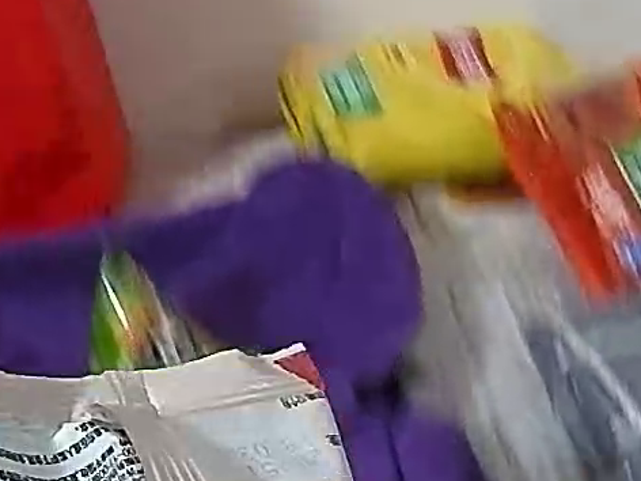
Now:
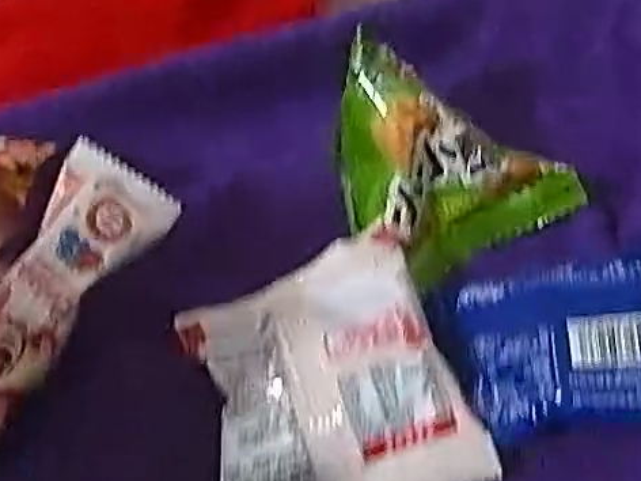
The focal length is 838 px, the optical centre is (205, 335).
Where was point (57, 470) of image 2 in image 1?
out of view
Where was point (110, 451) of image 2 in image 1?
out of view
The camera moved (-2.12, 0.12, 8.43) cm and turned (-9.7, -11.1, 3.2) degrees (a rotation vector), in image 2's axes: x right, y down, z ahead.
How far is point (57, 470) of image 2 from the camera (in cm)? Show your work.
Match in image 1: out of view, so can't triangulate
Depth by eye: about 24.3 cm
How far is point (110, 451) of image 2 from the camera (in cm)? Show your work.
Match in image 1: out of view, so can't triangulate
Depth by eye: about 24.0 cm
